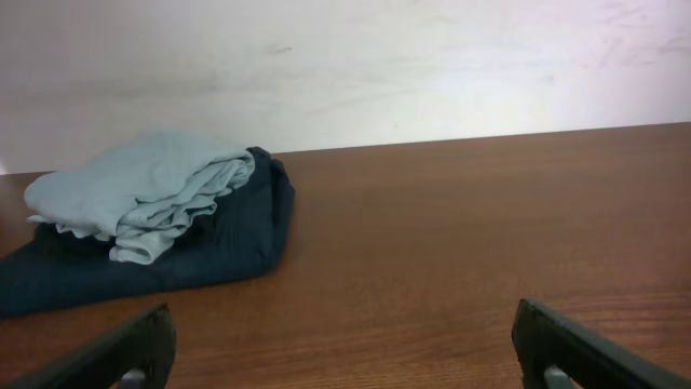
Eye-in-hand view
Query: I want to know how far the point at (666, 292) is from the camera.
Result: 309 millimetres.
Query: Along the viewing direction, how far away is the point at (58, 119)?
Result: 557 millimetres.
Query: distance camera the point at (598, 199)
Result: 442 millimetres.
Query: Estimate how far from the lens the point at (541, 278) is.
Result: 332 millimetres.
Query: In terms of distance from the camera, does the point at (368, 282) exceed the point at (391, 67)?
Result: No.
